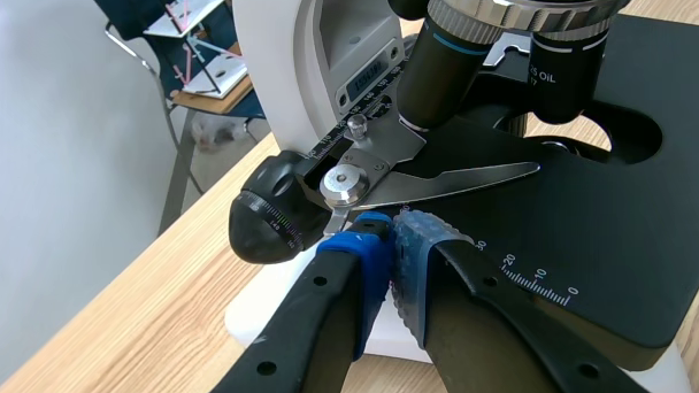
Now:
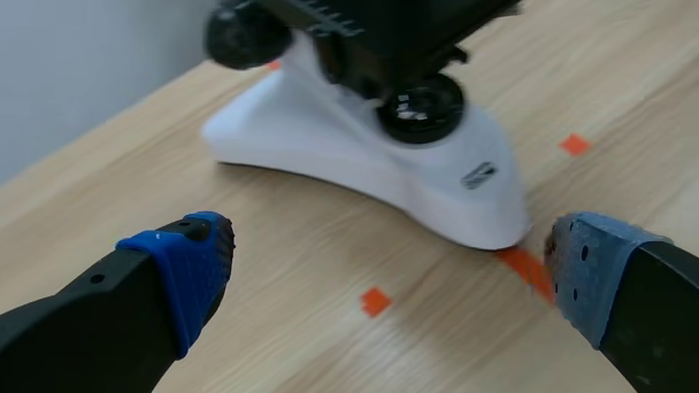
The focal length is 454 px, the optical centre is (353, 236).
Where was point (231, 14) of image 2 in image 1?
[263, 203]
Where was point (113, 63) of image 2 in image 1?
[57, 190]
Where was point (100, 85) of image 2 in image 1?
[46, 216]
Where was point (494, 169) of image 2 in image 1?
hidden
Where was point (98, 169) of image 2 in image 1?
[88, 380]
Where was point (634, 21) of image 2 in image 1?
hidden
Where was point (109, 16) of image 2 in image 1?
[45, 142]
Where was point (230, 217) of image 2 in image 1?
out of view
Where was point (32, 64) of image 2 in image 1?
out of view
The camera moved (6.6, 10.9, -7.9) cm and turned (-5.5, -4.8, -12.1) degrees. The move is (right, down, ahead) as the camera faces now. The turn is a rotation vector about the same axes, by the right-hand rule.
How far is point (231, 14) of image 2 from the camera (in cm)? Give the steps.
Match in image 1: (263, 203)
Lens distortion: small
Without the rotation = (263, 203) rotated by (5.5, 4.8, 12.1) degrees = (314, 145)
Disparity in y = 145 − 14 = 131 px
Pixels from centre = 145 − 236 = -91 px
Depth = (focal length × move down − pixels from centre × move ahead) / disparity = (454 × 10.9 − (-91) × (-7.9)) / 131 = (4948.6 − 718.9) / 131 = 4229.7 / 131 = 32.3 cm
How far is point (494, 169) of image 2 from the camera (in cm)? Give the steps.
Match in image 1: hidden, so can't triangulate
Depth by eye ≈ 30.9 cm
